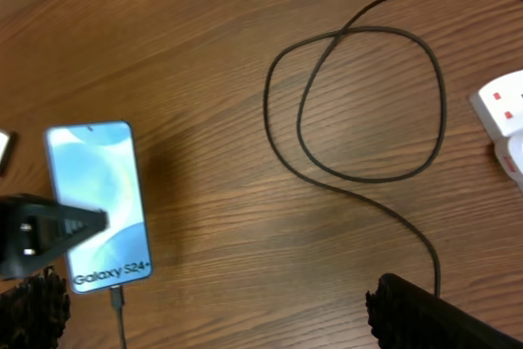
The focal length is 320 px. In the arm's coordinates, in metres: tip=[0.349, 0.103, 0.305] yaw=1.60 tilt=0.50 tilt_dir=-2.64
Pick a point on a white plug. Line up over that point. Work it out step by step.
White plug: at (504, 102)
Spot straight below the gripper: (285, 203)
Gap right in the image ≈ 0.222 m
Gap up in the image ≈ 0.111 m
Image right, in the arm's axes = (cos(yaw), sin(yaw)) = (cos(1.60), sin(1.60)) = (-0.029, 1.000)
Image up, in the arm's axes = (-sin(yaw), cos(yaw)) = (-1.000, -0.029)
Move = gap right * image right + gap up * image up = 0.222 * (-0.029, 1.000) + 0.111 * (-1.000, -0.029) = (-0.117, 0.219) m
Target = tip + move = (0.349, 0.103) + (-0.117, 0.219) = (0.232, 0.322) m
Distance to move = sqrt((-0.117)^2 + 0.219^2) = 0.248 m
Lined up already (within 0.02 m)? 0.248 >= 0.02, so no
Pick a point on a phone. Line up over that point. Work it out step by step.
Phone: at (90, 149)
Spot straight below the gripper: (285, 203)
Gap right in the image ≈ -0.168 m
Gap up in the image ≈ 0.059 m
Image right, in the arm's axes = (cos(yaw), sin(yaw)) = (cos(1.60), sin(1.60)) = (-0.029, 1.000)
Image up, in the arm's axes = (-sin(yaw), cos(yaw)) = (-1.000, -0.029)
Move = gap right * image right + gap up * image up = -0.168 * (-0.029, 1.000) + 0.059 * (-1.000, -0.029) = (-0.054, -0.170) m
Target = tip + move = (0.349, 0.103) + (-0.054, -0.170) = (0.295, -0.067) m
Distance to move = sqrt((-0.054)^2 + (-0.170)^2) = 0.178 m
Lined up already (within 0.02 m)? 0.178 >= 0.02, so no
